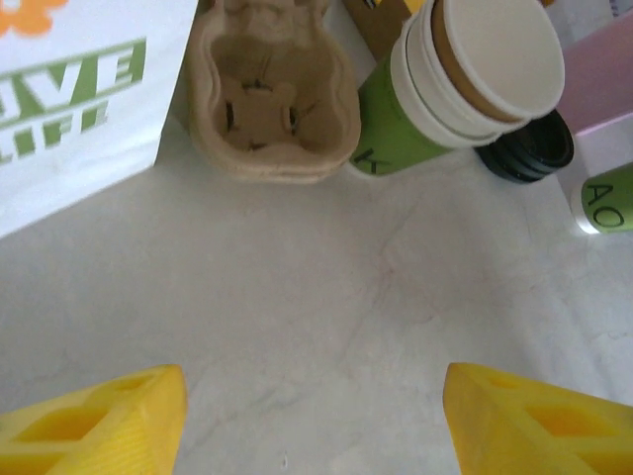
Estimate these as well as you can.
Input: Estimate how much forward motion is left before the fingertips draw even with the black lid. Give it in mm.
Output: 280 millimeters
Input: I need to center on the black lid. Shift left or right?
Output: Right
